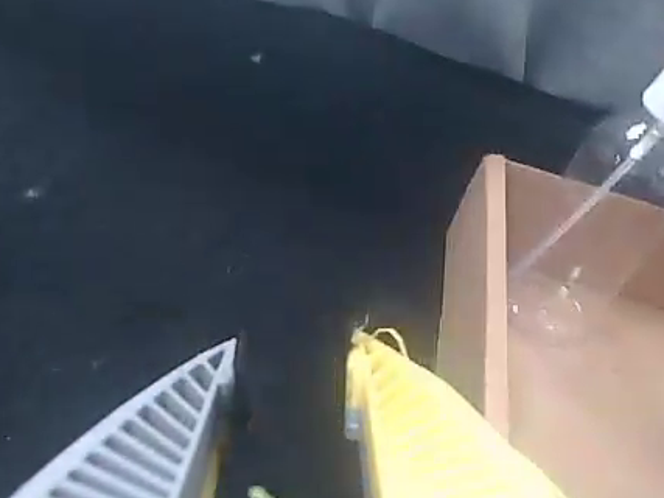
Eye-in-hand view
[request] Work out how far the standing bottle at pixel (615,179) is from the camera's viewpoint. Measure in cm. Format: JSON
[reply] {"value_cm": 25.1}
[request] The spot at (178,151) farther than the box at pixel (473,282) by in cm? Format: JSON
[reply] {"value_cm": 8.3}
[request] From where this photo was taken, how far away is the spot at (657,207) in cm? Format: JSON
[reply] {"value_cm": 25.3}
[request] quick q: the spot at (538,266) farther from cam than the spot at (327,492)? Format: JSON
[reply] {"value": true}
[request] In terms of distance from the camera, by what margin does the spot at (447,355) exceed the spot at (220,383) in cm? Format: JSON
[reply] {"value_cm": 15.2}
